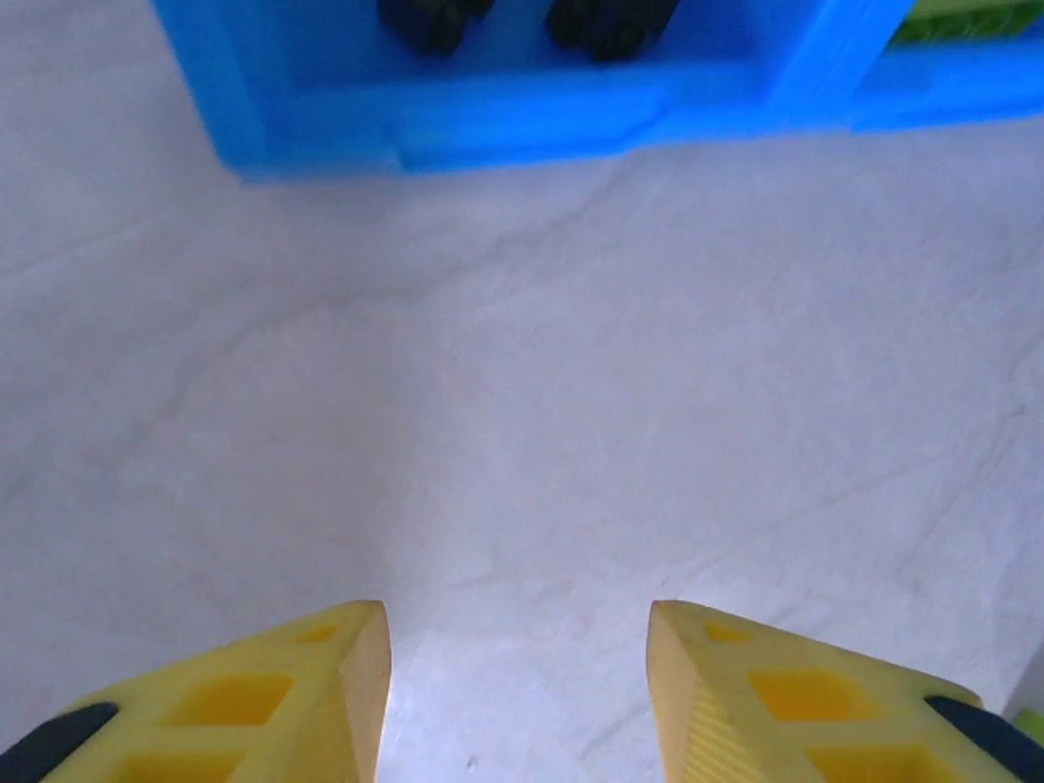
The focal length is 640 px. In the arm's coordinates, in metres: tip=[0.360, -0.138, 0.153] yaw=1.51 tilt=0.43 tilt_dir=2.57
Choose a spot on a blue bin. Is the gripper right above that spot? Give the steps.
Blue bin: pixel (314, 121)
Spot straight below the gripper: (430, 466)
Error right in the image ≈ -0.031 m
Error up in the image ≈ 0.094 m
Image right, in the arm's axes = (cos(yaw), sin(yaw)) = (cos(1.51), sin(1.51)) = (0.061, 0.998)
Image up, in the arm's axes = (-sin(yaw), cos(yaw)) = (-0.998, 0.061)
Move = error right * image right + error up * image up = -0.031 * (0.061, 0.998) + 0.094 * (-0.998, 0.061) = (-0.096, -0.025) m
Target = tip + move = (0.360, -0.138) + (-0.096, -0.025) = (0.264, -0.163) m
Length of the move = sqrt((-0.096)^2 + (-0.025)^2) = 0.099 m
Lined up (within 0.02 m)? 0.099 >= 0.02, so no
